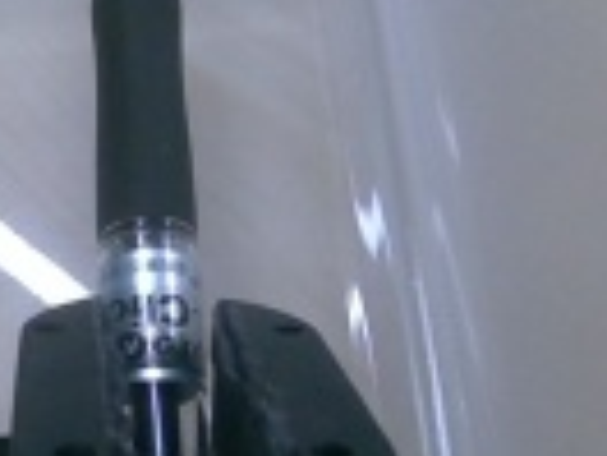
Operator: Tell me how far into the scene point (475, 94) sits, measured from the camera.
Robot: Approximately 0.158 m.
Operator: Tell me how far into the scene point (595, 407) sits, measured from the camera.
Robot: Approximately 0.135 m.
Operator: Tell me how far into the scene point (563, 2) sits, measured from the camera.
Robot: Approximately 0.167 m.
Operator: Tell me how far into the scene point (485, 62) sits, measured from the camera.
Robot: Approximately 0.161 m.
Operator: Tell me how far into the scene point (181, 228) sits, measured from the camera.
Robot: Approximately 0.100 m.
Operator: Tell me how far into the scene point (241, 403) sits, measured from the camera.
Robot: Approximately 0.087 m.
